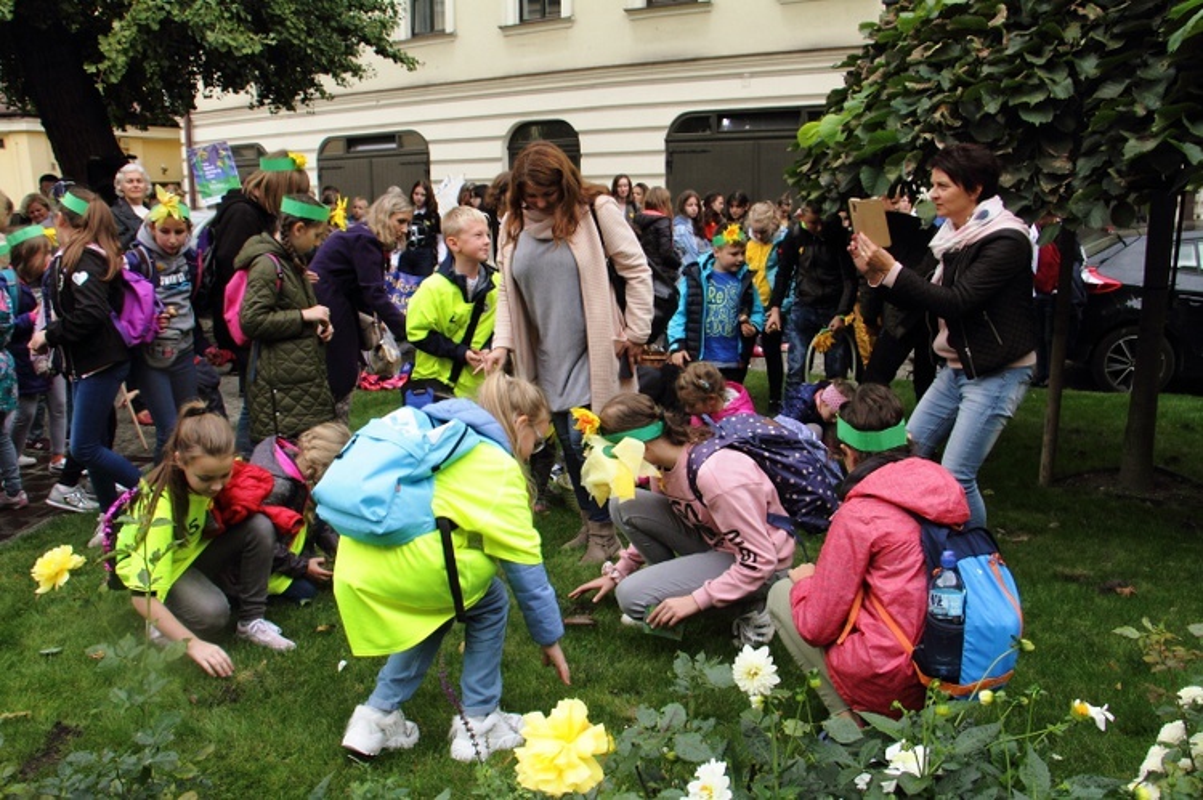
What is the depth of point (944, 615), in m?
2.90
